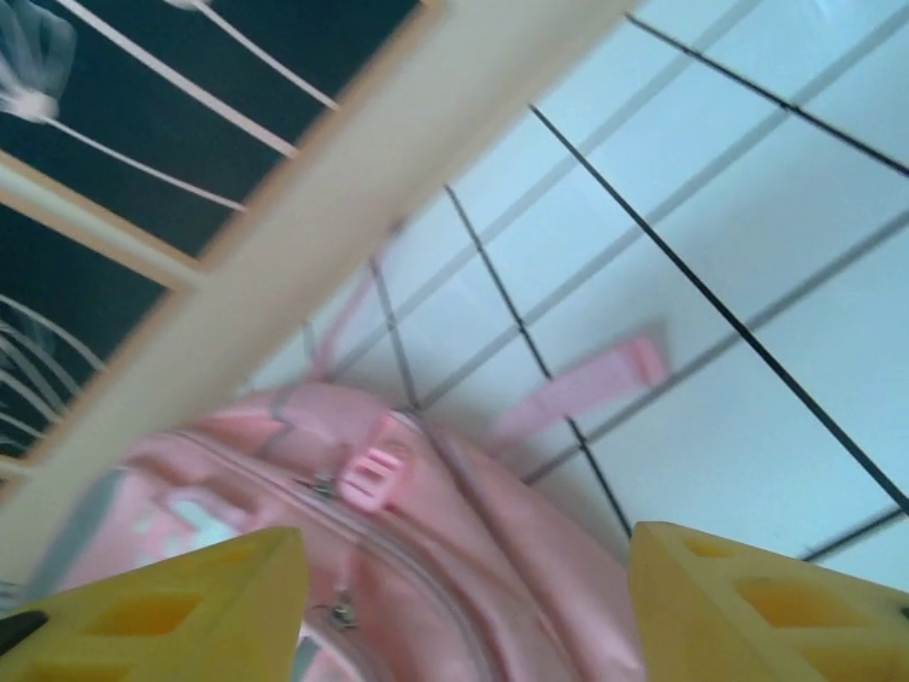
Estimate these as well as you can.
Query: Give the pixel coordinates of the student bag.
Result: (441, 469)
